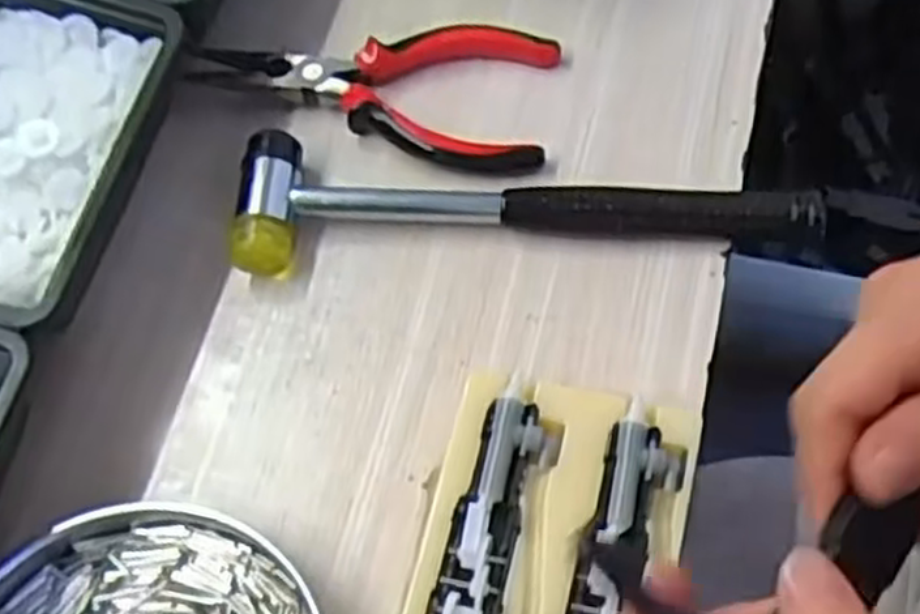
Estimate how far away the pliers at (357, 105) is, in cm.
42.6
